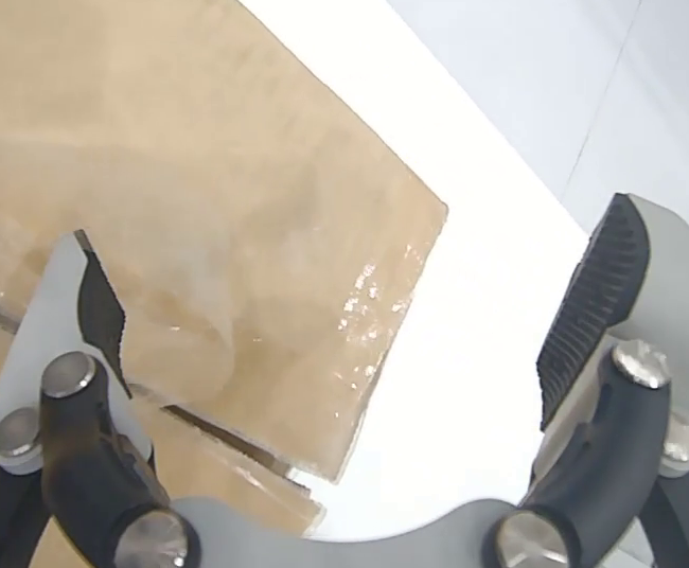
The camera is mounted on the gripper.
Q1. Camera-to-point (679, 282) range? In cm, please. A rough figure will do. Digits only.
A1. 8

Q2. Would you say point (175, 64) or point (647, 162) is farther from the camera?
A2. point (647, 162)

Q3. how far away is point (31, 238) from the camera in this shot
In cm, please. A rough figure will do. Digits only.
A3. 15

Q4. How far back from the lens is point (77, 225)? In cm, please. A rough figure will do. Digits only.
A4. 15

